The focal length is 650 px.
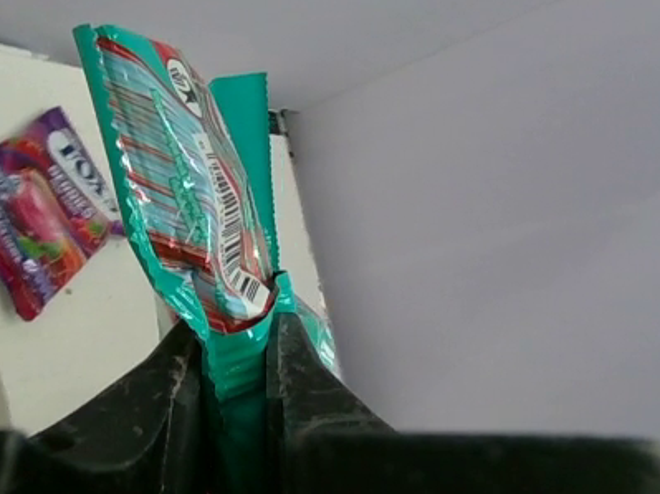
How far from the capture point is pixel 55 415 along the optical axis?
0.51 metres

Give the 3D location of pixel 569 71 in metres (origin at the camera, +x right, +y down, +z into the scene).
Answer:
(0.268, -0.197, 0.755)

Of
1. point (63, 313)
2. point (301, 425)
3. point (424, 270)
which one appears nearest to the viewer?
point (301, 425)

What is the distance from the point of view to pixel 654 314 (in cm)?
72.7

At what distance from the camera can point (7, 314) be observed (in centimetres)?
49.1

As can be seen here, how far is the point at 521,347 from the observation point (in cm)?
79.9

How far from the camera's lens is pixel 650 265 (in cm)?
72.6

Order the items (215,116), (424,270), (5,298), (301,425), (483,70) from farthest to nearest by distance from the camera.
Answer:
(424,270) > (483,70) > (5,298) > (215,116) > (301,425)

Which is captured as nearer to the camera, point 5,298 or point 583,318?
point 5,298

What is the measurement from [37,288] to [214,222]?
41.6 cm

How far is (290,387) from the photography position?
96 millimetres

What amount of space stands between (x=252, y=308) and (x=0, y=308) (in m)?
0.44

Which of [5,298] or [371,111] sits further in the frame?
[371,111]

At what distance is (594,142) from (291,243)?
0.37 metres

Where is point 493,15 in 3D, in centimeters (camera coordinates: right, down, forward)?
(18.4, -26.2, 75.6)

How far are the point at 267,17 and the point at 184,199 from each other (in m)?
0.56

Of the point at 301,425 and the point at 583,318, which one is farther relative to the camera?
the point at 583,318

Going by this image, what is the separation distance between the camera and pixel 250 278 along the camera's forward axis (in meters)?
0.13

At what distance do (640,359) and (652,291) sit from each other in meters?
0.07

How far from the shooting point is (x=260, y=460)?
111mm

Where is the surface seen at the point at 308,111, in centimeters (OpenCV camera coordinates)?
(-3.2, -19.3, 93.1)

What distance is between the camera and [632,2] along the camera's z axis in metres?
0.72

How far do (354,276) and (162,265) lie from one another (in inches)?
31.49
